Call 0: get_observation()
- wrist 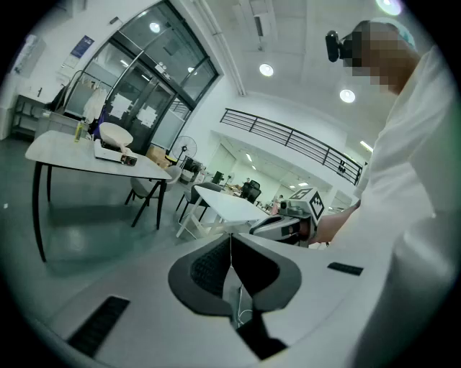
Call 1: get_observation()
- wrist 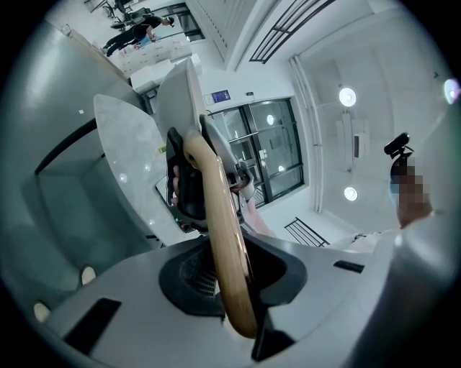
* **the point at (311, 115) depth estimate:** 2.85 m
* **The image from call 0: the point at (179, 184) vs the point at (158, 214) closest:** the point at (158, 214)
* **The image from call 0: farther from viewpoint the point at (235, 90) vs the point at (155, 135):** the point at (235, 90)
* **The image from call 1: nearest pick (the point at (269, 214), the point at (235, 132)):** the point at (235, 132)
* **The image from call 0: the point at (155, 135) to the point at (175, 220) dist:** 2.98 m
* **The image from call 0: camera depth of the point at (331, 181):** 3.02 m
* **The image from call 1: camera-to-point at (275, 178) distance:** 3.89 m
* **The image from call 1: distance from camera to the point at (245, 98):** 2.65 m
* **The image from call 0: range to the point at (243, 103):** 4.20 m
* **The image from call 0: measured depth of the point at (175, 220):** 1.65 m
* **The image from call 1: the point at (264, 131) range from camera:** 3.36 m
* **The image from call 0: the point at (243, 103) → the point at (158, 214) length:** 5.18 m
